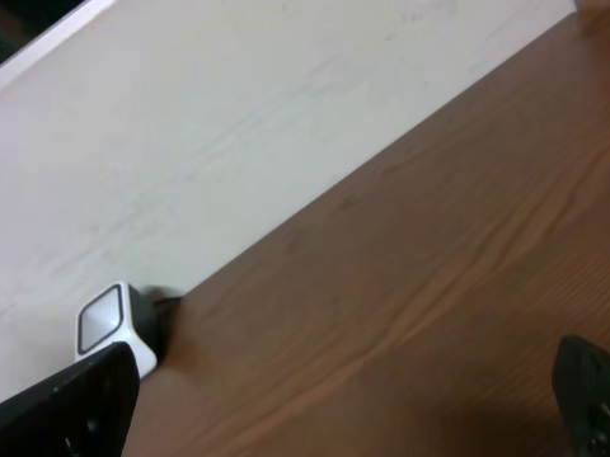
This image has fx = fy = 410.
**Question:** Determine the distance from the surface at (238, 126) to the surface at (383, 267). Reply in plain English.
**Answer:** Looks like 29 cm.

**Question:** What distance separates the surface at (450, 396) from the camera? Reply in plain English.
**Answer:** Around 26 cm.

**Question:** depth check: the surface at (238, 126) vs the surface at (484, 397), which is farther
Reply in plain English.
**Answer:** I'd go with the surface at (238, 126).

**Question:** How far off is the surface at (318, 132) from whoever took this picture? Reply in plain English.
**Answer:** Maybe 59 cm.

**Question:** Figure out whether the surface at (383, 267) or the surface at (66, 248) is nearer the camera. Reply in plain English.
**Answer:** That would be the surface at (383, 267).

